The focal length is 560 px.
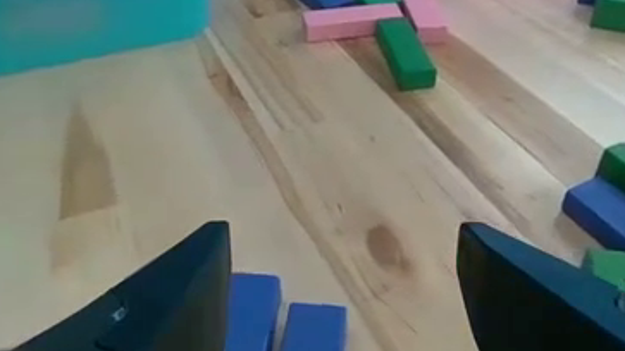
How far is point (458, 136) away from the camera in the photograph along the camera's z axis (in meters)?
0.338

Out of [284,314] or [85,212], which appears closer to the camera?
[284,314]

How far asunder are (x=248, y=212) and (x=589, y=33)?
0.305 m

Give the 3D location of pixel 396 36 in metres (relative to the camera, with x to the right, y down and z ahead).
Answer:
(0.061, -0.100, 0.400)

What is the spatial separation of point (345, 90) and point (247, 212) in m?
0.126

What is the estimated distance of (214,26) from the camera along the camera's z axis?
45.2 centimetres

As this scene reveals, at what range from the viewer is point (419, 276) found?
0.865ft

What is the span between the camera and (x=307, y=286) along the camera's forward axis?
0.857 feet

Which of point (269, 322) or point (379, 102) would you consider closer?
point (269, 322)

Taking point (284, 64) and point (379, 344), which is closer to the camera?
point (379, 344)

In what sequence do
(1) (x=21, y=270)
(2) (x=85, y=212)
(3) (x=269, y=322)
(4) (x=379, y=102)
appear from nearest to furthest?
(3) (x=269, y=322) → (1) (x=21, y=270) → (2) (x=85, y=212) → (4) (x=379, y=102)

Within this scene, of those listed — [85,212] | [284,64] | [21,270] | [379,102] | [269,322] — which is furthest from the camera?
[284,64]

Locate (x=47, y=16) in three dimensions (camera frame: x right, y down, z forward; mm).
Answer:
(-187, -113, 387)

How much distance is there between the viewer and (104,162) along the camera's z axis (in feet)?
1.082

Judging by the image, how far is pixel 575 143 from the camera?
330 millimetres

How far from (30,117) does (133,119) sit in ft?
0.233

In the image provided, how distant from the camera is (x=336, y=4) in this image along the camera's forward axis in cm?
44.4

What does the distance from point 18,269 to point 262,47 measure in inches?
9.20

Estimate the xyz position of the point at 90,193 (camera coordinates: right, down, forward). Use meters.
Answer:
(-0.124, 0.010, 0.311)

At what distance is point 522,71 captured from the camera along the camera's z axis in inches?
15.29

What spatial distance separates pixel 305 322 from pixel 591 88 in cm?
26.3

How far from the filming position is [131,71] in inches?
15.91

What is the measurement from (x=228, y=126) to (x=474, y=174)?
152 mm
